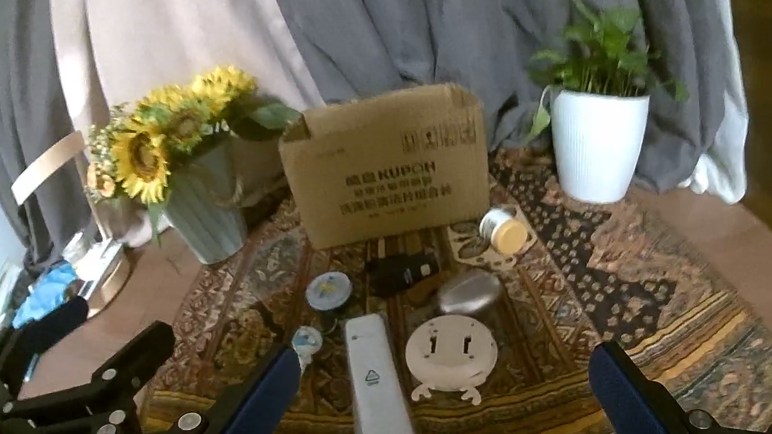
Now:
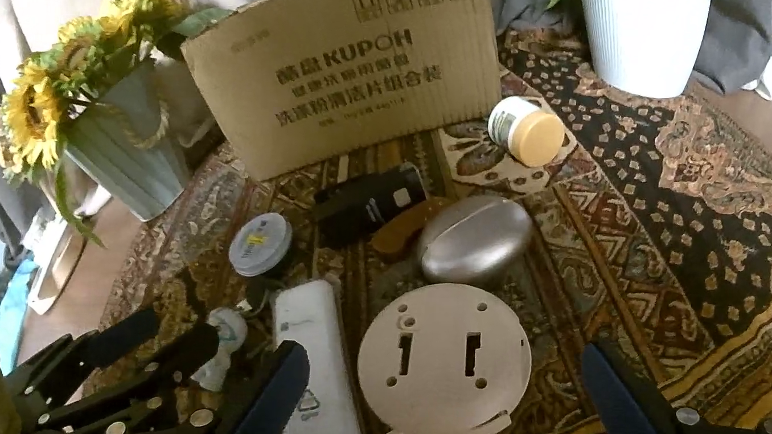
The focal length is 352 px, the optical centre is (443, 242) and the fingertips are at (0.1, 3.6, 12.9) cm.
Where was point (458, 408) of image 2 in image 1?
[460, 368]
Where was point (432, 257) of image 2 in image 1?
[444, 303]
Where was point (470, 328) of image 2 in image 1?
[466, 333]
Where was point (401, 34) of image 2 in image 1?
[429, 164]
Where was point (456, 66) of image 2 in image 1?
[461, 186]
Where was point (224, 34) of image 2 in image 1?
[313, 145]
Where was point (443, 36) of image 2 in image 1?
[455, 166]
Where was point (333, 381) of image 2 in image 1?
[387, 366]
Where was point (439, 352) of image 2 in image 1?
[450, 344]
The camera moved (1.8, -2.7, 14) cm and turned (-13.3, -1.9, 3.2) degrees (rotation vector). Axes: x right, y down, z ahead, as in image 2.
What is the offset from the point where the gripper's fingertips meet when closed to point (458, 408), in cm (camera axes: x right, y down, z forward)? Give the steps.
Match in image 1: (460, 368)
Lens distortion: small
With the camera's turn undone = (460, 368) rotated by (13.3, 1.9, -3.2) degrees = (475, 280)
Disparity in y = 280 - 408 = -128 px
Pixels from centre = 280 - 242 = 38 px
Depth = (focal length * move down - pixels from centre * move ahead) / disparity = (352 * (-2.7) - 38 * 14) / (-128) = (-950.4 - 532) / (-128) = -1482.4 / (-128) = 11.6 cm
Right of the camera ≈ 0.5 cm
Down from the camera ≈ 5.9 cm
From the fingertips = (right, down, depth) - fingertips = (0.5, 5.9, 11.6) - (0.1, 3.6, 12.9) = (0.4, 2.3, -1.3) cm
Between the fingers? no
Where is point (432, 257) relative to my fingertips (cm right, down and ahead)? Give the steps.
Match in image 1: (444, 303)
Lens distortion: small
With the camera's turn undone = (444, 303) rotated by (13.3, 1.9, -3.2) degrees = (457, 220)
Disparity in y = 220 - 257 = -37 px
Pixels from centre = 220 - 242 = -22 px
Depth = (focal length * move down - pixels from centre * move ahead) / disparity = (352 * (-2.7) - (-22) * 14) / (-37) = (-950.4 - (-308)) / (-37) = -642.4 / (-37) = 17.4 cm
Right of the camera = (x - centre x) * depth / focal length = (432 - 443) * 17.4 / 352 = -0.5 cm
Down from the camera = (y - centre y) * depth / focal length = (257 - 242) * 17.4 / 352 = 0.7 cm
From the fingertips = (right, down, depth) - fingertips = (-0.5, 0.7, 17.4) - (0.1, 3.6, 12.9) = (-0.6, -2.9, 4.5) cm
Between the fingers? no
